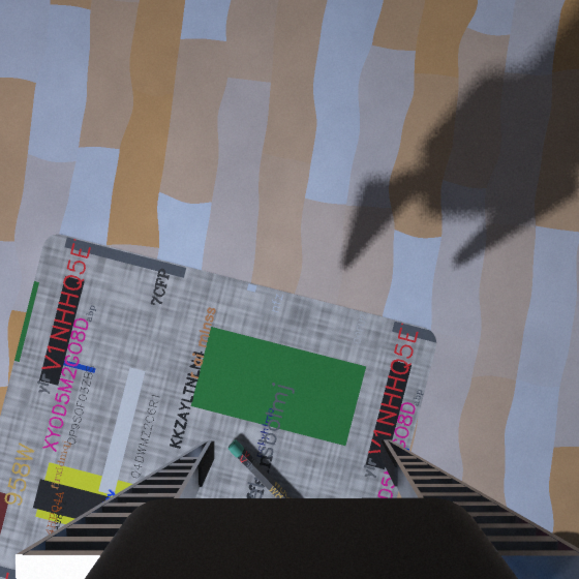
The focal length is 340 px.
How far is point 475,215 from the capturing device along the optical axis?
10.98 inches

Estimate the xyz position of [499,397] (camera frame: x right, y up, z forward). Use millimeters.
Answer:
(171, -88, 280)

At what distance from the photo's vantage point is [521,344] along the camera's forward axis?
28.0 centimetres

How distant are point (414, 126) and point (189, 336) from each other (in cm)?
24.9

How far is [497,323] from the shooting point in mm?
279

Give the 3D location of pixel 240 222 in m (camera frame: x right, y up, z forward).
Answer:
(-0.040, 0.054, 0.280)

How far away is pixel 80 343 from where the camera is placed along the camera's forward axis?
28.1cm

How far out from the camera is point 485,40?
0.911 ft

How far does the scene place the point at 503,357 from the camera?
0.280 meters

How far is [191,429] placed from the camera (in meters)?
0.281

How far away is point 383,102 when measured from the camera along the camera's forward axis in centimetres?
27.8

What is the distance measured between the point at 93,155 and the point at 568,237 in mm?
391

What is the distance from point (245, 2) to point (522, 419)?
406 mm

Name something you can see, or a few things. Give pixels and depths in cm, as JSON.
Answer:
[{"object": "pencil", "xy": [257, 470], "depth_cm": 27.2}]

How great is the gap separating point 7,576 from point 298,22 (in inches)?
20.10
